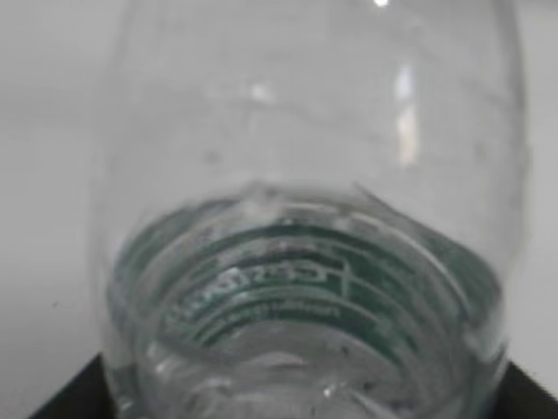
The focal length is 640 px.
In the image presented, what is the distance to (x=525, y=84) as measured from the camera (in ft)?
1.24

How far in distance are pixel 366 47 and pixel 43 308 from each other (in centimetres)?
27.1

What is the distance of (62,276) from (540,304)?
16.6 centimetres

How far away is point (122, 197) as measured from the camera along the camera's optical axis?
0.28 metres

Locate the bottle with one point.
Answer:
(308, 228)

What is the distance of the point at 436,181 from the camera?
0.30m

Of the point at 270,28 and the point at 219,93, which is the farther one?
the point at 270,28

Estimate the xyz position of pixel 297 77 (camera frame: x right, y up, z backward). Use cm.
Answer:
(1.1, 7.6, -37.1)

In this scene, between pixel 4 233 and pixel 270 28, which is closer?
pixel 4 233

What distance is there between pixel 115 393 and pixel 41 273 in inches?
5.63

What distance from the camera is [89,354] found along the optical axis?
0.20 meters

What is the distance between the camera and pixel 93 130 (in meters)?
0.33

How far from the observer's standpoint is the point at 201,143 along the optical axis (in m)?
0.31

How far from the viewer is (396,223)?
266 mm

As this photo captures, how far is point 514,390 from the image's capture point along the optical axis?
9.5 centimetres

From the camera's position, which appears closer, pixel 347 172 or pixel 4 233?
pixel 4 233

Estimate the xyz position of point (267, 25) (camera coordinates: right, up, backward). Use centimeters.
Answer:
(-0.7, 12.3, -42.7)

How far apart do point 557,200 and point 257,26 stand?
23.2 cm
